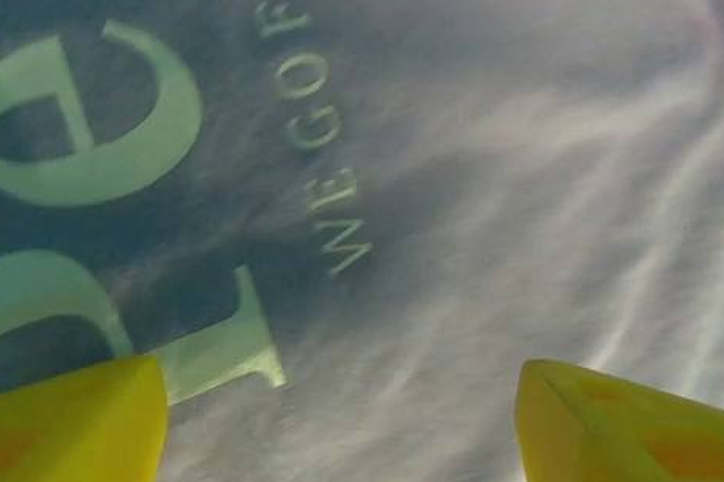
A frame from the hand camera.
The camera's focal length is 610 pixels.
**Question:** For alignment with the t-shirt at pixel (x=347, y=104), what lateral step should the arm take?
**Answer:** 1 millimeter to the right

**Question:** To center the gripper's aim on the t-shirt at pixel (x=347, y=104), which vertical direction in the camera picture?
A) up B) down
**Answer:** A) up

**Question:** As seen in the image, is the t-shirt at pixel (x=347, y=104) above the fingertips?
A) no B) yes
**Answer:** B) yes

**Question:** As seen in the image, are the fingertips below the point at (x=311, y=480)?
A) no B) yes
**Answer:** A) no

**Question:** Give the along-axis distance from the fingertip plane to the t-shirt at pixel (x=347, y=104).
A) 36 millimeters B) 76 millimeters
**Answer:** A) 36 millimeters

